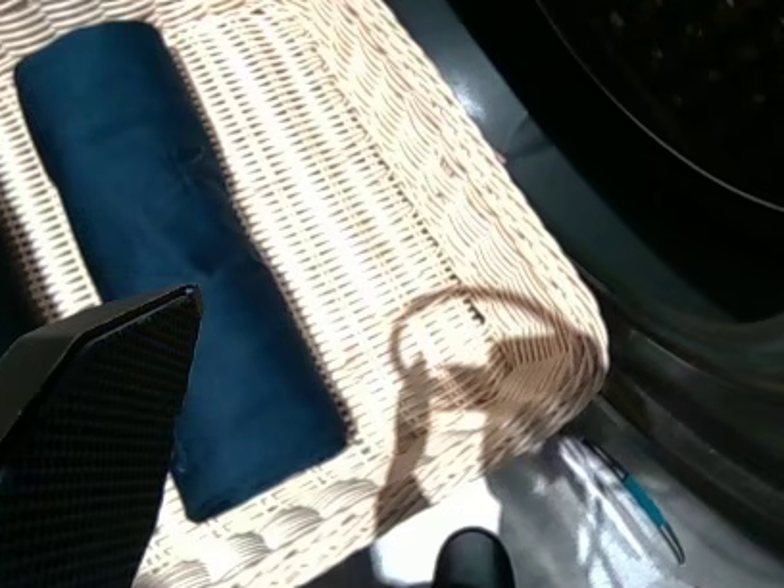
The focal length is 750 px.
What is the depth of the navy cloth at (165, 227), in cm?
37.3
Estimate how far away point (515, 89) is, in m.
0.422
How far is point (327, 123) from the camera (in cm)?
43.0
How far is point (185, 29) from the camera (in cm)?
42.8
